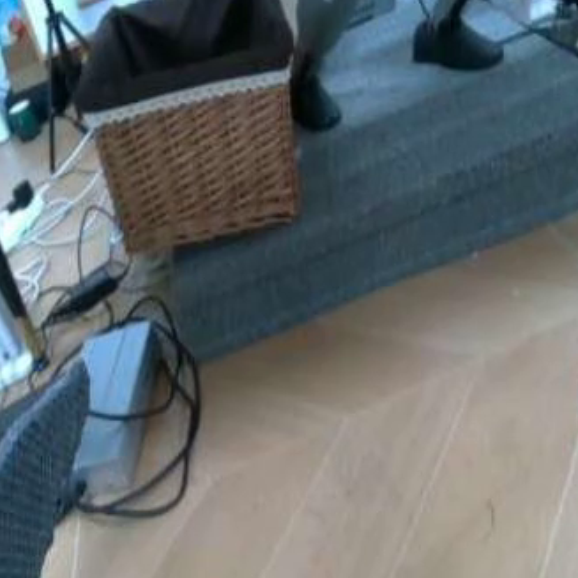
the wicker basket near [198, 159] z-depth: 86cm
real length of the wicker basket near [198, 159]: 28cm
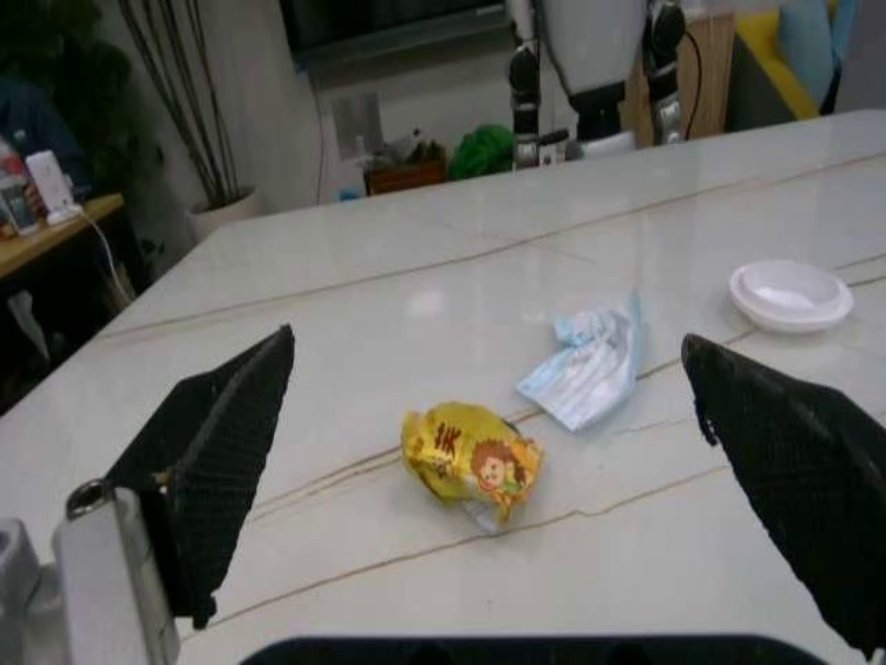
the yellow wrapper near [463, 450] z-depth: 33cm
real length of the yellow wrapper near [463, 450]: 10cm
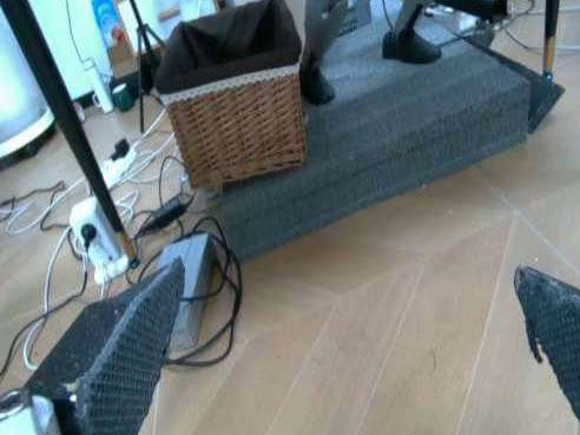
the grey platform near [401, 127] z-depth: 91cm
